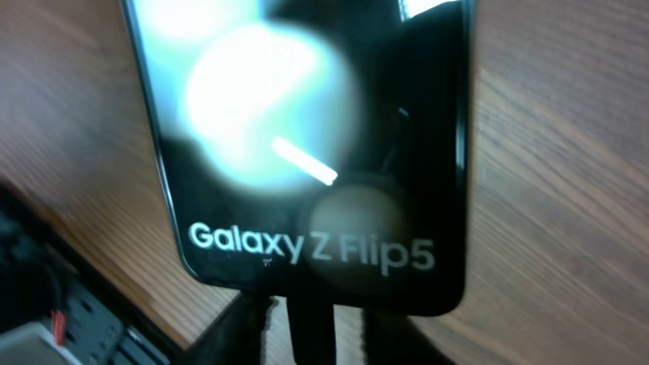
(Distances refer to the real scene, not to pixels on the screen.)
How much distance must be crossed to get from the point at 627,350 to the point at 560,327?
4.3 cm

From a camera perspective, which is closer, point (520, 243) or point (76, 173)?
point (520, 243)

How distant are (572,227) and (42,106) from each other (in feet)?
1.693

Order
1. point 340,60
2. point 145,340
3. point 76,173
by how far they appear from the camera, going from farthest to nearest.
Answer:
point 76,173 > point 145,340 > point 340,60

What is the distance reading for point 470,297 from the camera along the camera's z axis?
0.852ft

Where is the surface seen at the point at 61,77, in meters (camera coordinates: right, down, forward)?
(-0.277, -0.110, 0.347)

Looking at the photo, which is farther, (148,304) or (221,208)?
(148,304)

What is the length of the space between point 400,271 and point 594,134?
25.3cm

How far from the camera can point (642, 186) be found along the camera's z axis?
22.7 centimetres

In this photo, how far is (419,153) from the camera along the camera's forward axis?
0.055m

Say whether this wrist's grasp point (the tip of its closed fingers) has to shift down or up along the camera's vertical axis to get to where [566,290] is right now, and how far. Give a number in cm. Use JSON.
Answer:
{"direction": "down", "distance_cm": 4.7}

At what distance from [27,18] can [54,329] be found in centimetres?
33.2

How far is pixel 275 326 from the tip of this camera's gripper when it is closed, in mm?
234

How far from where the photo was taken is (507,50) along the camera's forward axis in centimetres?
24.3

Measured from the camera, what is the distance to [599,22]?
0.748 feet

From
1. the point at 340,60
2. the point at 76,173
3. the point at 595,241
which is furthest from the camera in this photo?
the point at 76,173

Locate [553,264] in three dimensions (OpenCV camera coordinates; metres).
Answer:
(0.173, 0.062, 0.244)

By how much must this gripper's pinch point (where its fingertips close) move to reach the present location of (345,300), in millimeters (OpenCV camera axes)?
(5, -10, -27)

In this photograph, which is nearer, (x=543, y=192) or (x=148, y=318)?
(x=543, y=192)

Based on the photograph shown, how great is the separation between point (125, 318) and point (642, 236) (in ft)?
1.448

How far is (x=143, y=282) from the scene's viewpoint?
0.336m

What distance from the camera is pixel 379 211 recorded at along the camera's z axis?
0.060 meters

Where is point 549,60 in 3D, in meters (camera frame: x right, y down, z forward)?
(0.165, -0.088, 0.237)

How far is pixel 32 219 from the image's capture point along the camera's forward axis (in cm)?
36.1

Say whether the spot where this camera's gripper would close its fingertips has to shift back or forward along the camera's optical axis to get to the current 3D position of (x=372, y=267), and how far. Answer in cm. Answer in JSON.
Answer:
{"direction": "back", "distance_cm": 3.1}

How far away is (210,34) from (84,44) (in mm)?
374

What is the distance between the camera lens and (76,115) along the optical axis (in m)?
0.345
